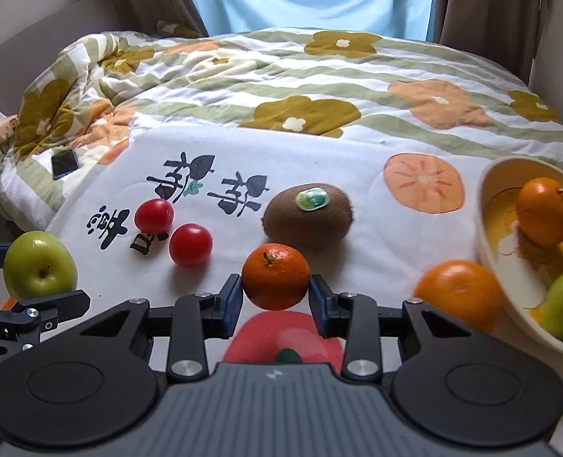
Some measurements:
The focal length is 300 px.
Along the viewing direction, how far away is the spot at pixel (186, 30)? 1273 mm
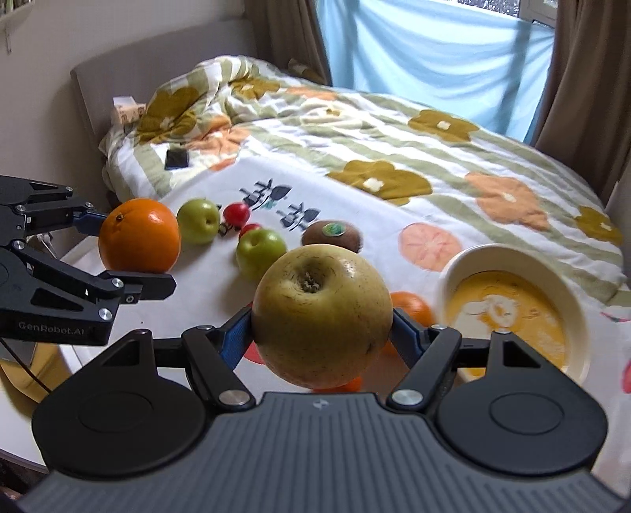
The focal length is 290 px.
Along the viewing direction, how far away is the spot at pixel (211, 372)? 67 mm
